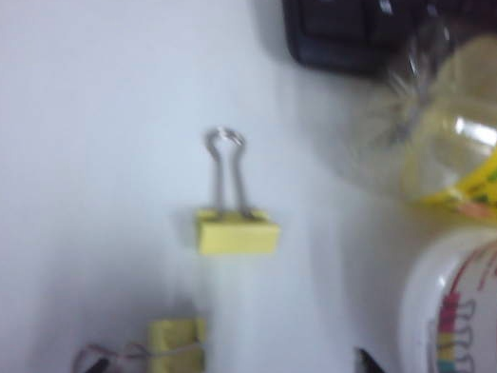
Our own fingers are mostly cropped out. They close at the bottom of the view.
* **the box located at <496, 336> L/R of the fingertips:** Right.
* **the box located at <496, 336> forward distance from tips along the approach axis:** 27mm.
